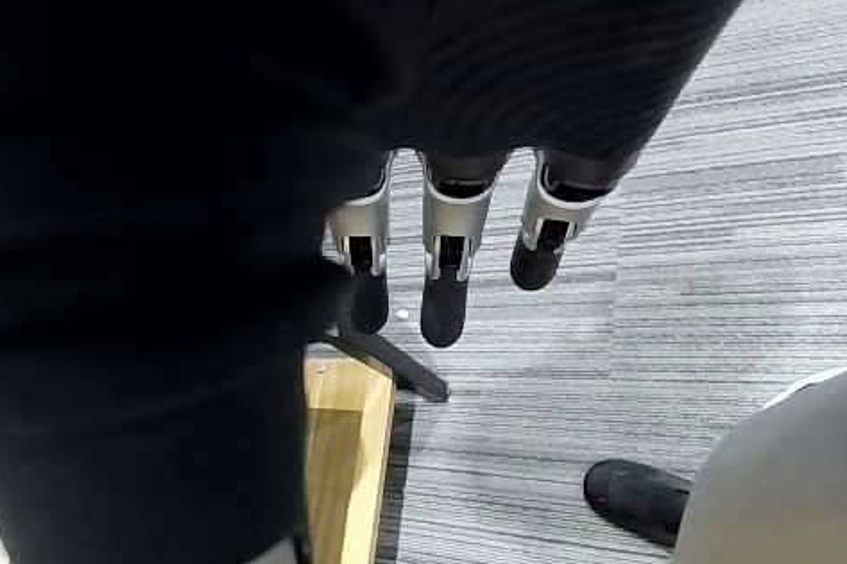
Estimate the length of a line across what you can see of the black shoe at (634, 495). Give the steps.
True size ≈ 6.5 cm
Opposite edges: (623, 529), (644, 465)
Size in the image = √((644 − 623)² + (529 − 465)²) = 67 px
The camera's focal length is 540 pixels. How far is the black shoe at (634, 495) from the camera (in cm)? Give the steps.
Depth = focal length × true size / size in the image = 540 × 6.5 / 67 = 52.4 cm
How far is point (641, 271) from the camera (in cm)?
58.4
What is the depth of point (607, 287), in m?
0.593
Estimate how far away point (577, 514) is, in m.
0.549
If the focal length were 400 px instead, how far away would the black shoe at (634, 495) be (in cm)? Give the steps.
Depth = focal length × true size / size in the image = 400 × 6.5 / 67 = 38.8 cm
